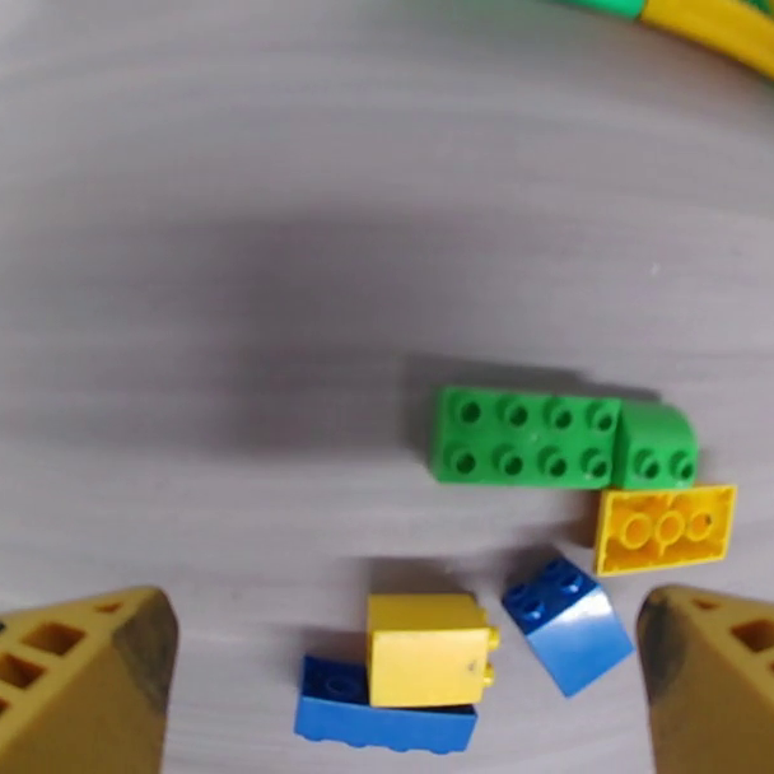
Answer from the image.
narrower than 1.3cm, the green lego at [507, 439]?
No.
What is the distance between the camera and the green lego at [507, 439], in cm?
17.0cm from the camera.
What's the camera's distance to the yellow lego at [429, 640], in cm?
It's 15.5cm away.
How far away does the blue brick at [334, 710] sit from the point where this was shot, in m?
Around 0.153m.
